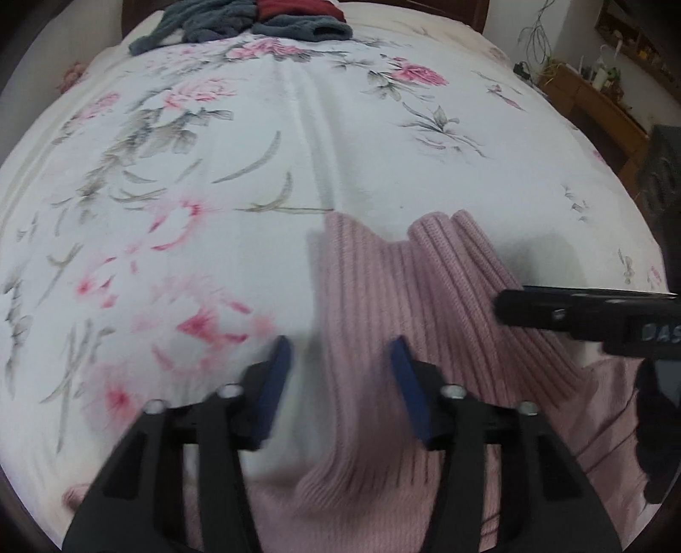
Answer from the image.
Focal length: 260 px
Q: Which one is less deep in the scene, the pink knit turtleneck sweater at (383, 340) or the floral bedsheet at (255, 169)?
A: The pink knit turtleneck sweater is in front.
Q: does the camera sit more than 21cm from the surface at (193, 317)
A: No
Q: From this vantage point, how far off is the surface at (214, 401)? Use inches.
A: The depth is 2.7in.
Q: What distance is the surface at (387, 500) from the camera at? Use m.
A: Looks like 0.079m.
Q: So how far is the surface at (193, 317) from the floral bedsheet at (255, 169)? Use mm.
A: Around 109mm, point to point.
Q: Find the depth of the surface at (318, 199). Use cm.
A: Roughly 15.9cm.
